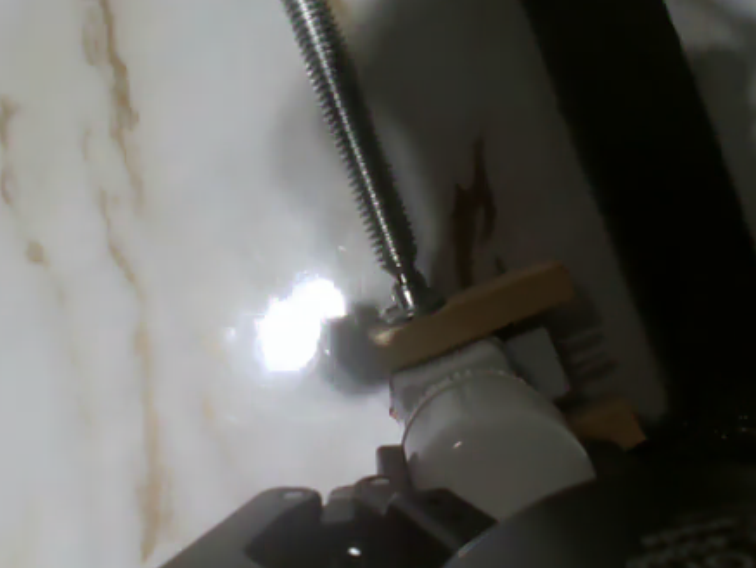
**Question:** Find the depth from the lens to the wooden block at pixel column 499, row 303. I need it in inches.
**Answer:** Around 10.3 inches.

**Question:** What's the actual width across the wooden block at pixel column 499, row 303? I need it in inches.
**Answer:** Around 0.6 inches.

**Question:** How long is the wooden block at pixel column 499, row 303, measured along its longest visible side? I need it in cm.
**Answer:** Around 7.3 centimetres.

